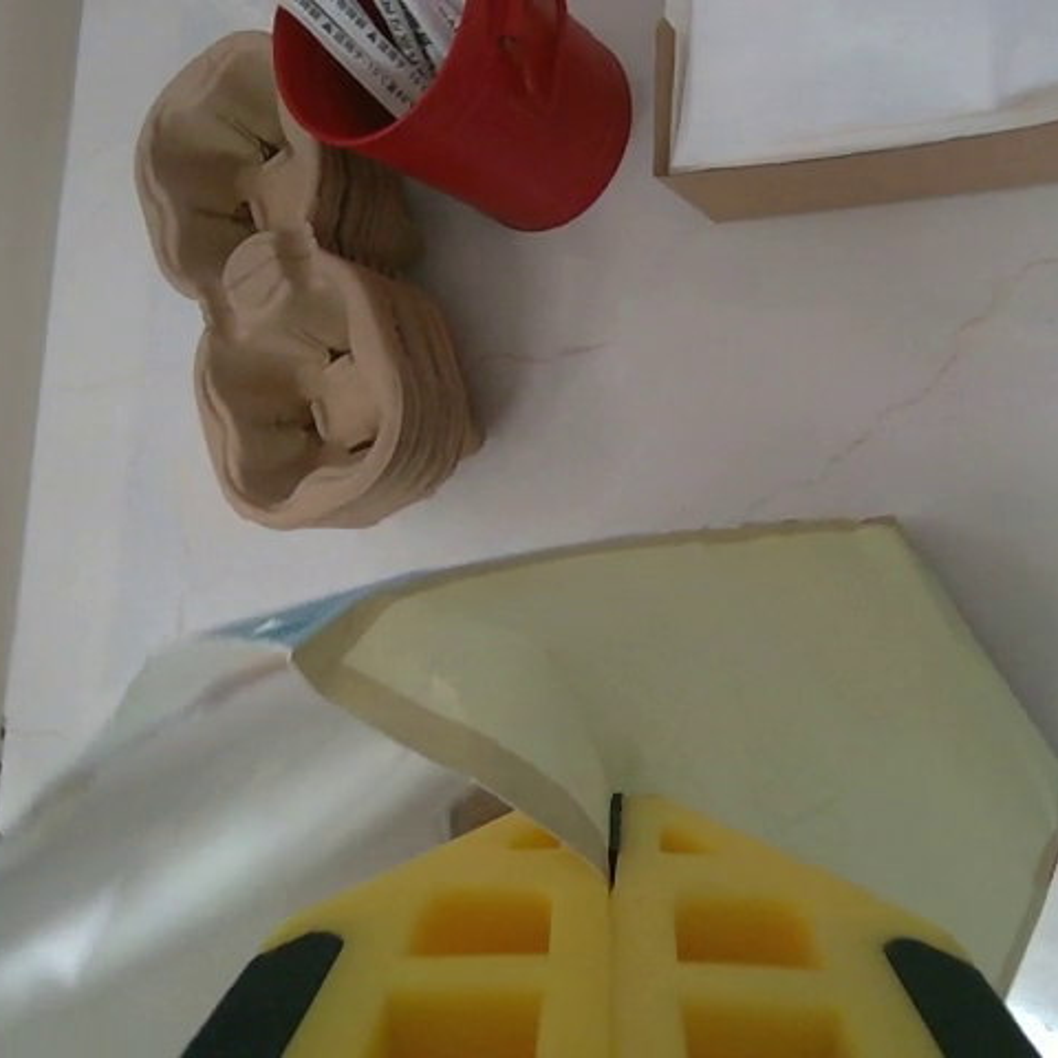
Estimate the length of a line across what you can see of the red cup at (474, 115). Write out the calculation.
Actual size ~ 13.9 cm
Opposite edges: (294, 115), (629, 115)
Size in the image = 629 - 294 = 335 px
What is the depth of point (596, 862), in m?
0.074
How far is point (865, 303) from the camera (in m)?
0.331
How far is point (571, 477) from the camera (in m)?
0.398
